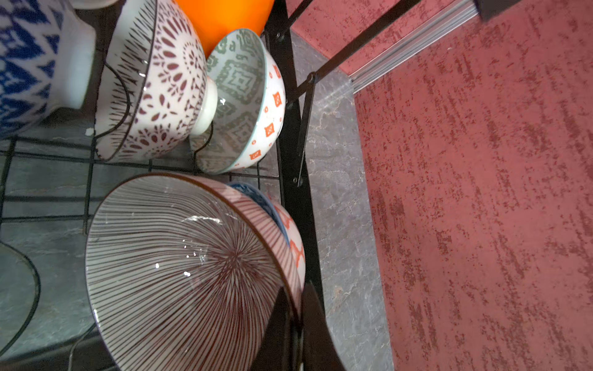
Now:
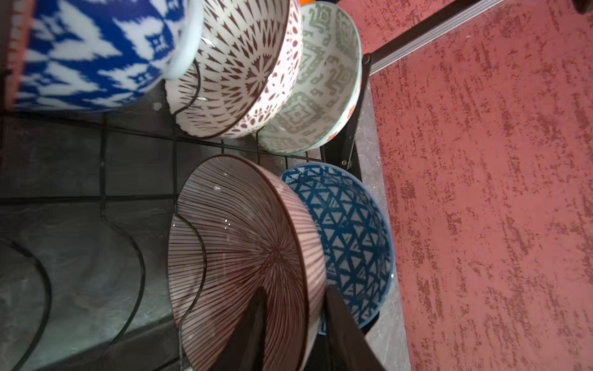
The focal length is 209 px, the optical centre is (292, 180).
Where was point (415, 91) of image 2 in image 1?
[401, 105]
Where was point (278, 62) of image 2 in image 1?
[146, 89]
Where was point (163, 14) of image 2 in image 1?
[2, 54]
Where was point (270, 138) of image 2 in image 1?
[211, 157]
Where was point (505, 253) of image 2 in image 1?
[499, 276]
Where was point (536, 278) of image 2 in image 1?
[535, 305]
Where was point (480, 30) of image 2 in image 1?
[460, 42]
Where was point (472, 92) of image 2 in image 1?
[456, 103]
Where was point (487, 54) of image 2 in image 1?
[469, 65]
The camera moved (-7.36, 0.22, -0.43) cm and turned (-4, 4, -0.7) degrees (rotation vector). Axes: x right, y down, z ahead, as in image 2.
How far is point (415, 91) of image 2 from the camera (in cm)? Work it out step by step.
Match in image 1: (401, 105)
Lens distortion: small, but non-square pixels can throw off triangulation
Depth by eye: about 50.9 cm
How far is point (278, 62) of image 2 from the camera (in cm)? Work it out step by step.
Match in image 1: (146, 89)
Lens distortion: small, but non-square pixels can throw off triangulation
Depth by eye: about 10.1 cm
